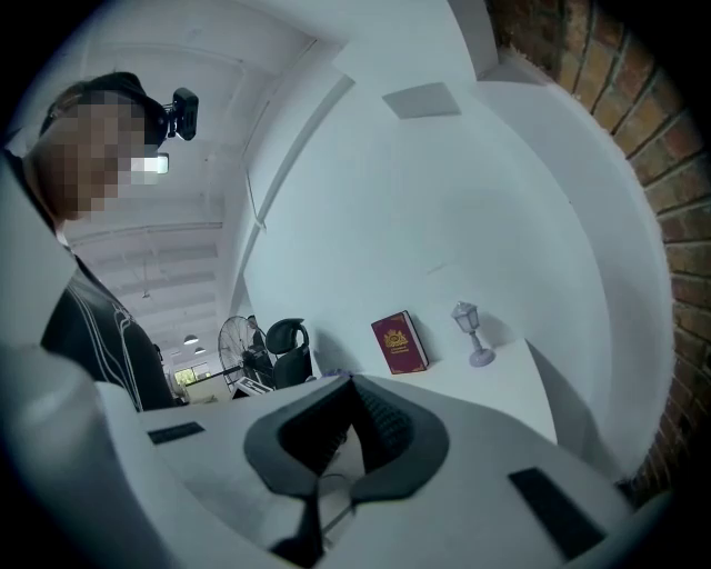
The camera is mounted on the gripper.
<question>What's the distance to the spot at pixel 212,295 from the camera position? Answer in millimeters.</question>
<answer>3683</answer>
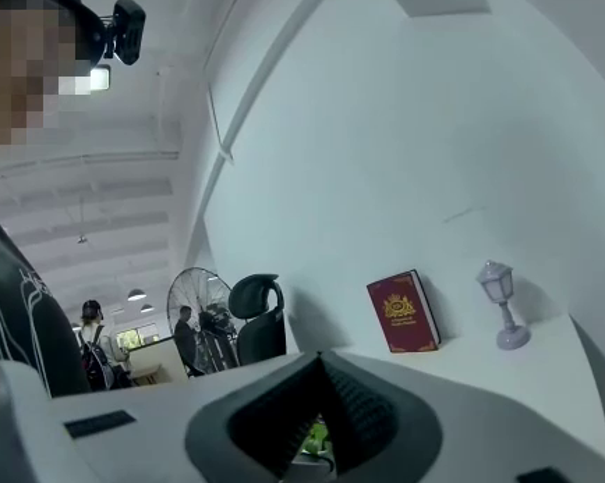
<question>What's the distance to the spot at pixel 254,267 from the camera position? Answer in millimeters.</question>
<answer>1307</answer>
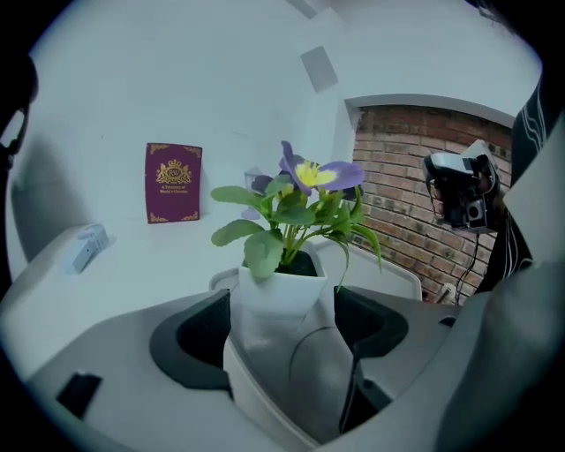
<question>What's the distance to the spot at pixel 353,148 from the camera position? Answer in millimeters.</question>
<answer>649</answer>
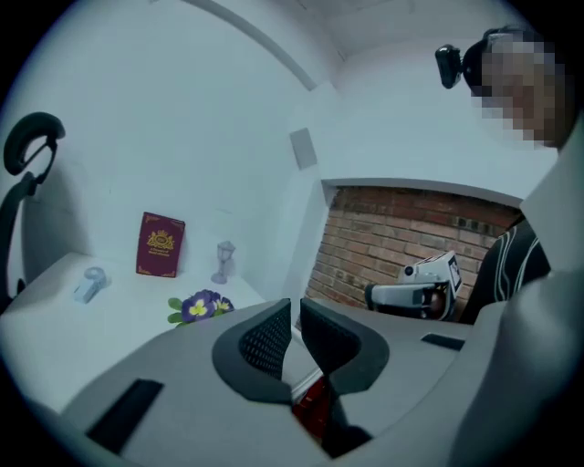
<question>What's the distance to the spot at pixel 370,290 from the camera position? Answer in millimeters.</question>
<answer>148</answer>
